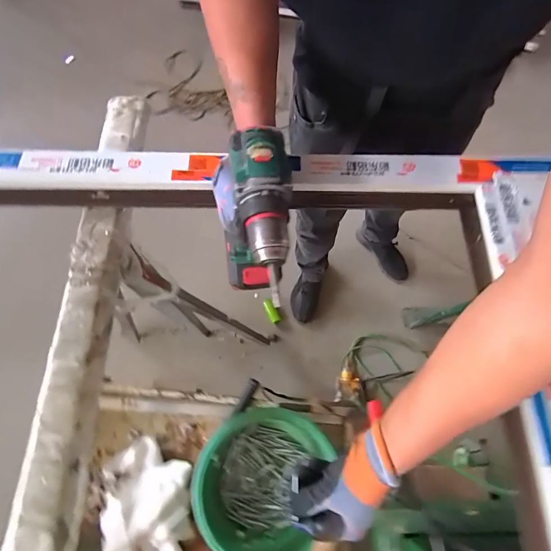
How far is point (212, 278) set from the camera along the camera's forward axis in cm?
117.5

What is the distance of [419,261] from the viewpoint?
4.487 ft

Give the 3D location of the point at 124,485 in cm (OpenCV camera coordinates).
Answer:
(-24.5, 34.4, 57.0)

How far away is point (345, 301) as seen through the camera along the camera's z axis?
1336 millimetres

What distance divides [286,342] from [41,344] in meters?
1.25

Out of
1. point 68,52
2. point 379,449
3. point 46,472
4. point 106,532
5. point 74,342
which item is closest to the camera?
point 379,449

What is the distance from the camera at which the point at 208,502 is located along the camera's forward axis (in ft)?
1.78

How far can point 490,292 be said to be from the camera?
299mm

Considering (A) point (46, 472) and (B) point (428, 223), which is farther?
(B) point (428, 223)

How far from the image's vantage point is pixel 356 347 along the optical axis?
1.26m

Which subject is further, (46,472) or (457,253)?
(457,253)

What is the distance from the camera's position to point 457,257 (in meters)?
1.25

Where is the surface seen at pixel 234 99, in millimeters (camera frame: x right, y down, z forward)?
(-50, -219, 433)

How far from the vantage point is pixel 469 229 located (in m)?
0.50

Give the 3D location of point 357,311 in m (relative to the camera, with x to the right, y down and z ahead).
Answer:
(0.322, 0.140, 1.316)

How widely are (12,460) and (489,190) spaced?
7.200ft

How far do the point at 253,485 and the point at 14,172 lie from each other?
0.59 meters

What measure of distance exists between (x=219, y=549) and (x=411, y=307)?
1032mm

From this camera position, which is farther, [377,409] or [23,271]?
[23,271]

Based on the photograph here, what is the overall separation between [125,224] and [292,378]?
2.855 feet

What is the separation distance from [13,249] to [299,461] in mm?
1567

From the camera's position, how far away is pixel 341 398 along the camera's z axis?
1.17 m

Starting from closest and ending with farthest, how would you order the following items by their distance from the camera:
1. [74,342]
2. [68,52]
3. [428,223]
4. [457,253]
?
1. [74,342]
2. [457,253]
3. [428,223]
4. [68,52]
